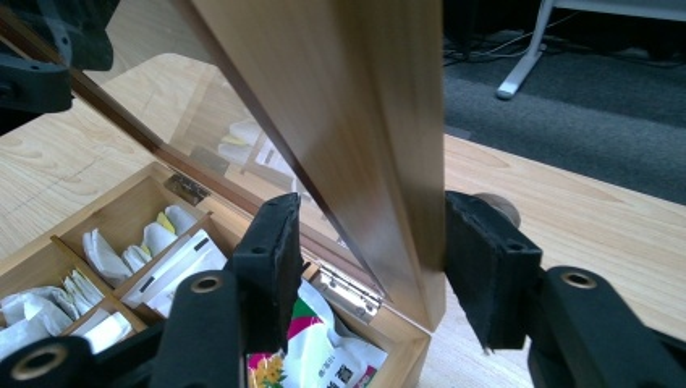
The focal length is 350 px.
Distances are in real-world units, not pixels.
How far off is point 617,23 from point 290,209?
2129 millimetres

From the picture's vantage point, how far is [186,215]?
25.0 cm

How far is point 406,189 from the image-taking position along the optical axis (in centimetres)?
5.9

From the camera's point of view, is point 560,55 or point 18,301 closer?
point 18,301

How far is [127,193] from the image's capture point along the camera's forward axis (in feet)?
0.80

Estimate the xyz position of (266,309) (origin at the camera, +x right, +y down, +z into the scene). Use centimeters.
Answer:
(-1.5, 2.3, 7.1)

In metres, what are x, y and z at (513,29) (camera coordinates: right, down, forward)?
(0.887, -0.851, 1.809)

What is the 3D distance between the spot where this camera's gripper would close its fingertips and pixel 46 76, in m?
0.16

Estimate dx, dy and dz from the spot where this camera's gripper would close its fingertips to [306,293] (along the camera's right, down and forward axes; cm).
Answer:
(-2.7, 4.5, 7.1)

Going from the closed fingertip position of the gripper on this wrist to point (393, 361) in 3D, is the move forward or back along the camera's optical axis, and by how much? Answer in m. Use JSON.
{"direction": "forward", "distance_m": 0.042}

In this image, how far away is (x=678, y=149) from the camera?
1.22 metres

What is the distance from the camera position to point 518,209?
0.30 metres

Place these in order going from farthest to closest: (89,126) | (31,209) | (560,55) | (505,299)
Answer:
(560,55) > (89,126) > (31,209) > (505,299)

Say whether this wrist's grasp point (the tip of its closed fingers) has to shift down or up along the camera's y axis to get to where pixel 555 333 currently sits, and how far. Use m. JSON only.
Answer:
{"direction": "down", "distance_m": 0.017}

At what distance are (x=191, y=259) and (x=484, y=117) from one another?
1.44m

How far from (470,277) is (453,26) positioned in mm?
1730

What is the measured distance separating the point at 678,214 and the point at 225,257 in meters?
0.35

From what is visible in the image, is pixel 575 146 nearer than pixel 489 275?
No

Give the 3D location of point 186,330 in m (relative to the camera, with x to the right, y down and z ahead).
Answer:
(-0.024, 0.021, 0.055)

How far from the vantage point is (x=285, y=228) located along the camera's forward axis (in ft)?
0.26

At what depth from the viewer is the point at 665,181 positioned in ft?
3.71

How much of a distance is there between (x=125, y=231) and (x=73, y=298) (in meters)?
0.05

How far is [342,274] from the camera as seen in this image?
186 mm

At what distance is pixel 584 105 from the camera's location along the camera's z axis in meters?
1.43

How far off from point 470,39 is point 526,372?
1536 millimetres

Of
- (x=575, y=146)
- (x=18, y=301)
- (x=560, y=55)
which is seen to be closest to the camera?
(x=18, y=301)
